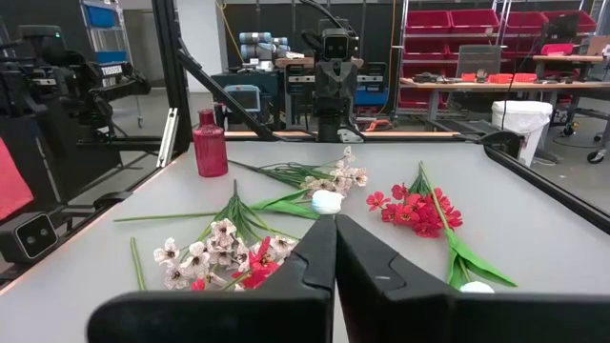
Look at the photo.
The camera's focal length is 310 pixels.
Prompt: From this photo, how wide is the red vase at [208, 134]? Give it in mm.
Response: I'd say 55 mm.

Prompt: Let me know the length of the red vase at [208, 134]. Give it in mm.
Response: Best guess, 129 mm.

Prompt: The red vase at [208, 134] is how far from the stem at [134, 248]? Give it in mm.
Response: They're about 257 mm apart.

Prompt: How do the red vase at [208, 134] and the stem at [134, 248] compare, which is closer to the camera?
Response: It looks like the stem is nearer.

